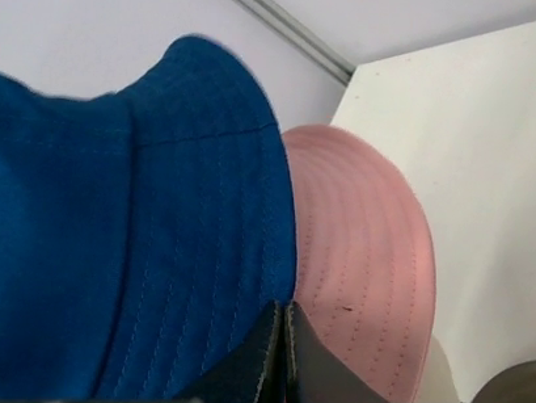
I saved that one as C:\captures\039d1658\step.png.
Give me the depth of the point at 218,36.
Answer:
87 cm
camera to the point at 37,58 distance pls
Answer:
76 cm
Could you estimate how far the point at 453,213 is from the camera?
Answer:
59 cm
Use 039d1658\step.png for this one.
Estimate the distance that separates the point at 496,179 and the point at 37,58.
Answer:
64 cm
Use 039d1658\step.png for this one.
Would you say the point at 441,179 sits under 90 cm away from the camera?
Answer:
yes
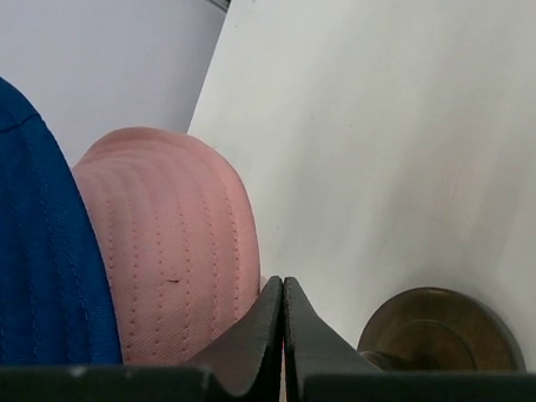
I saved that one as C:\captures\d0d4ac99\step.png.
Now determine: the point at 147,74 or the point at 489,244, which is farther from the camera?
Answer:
the point at 147,74
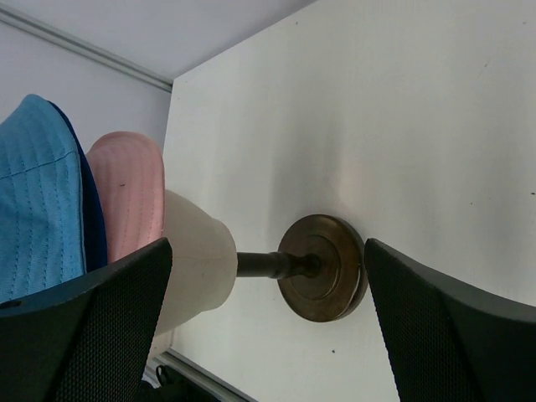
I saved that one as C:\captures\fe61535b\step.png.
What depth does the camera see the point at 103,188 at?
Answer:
20 cm
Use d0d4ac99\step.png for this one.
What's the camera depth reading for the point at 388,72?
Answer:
53 cm
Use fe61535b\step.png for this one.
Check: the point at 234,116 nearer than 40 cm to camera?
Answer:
no
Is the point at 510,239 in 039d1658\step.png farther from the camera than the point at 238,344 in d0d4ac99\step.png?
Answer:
yes
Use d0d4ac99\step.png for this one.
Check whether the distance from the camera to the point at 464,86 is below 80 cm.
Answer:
yes
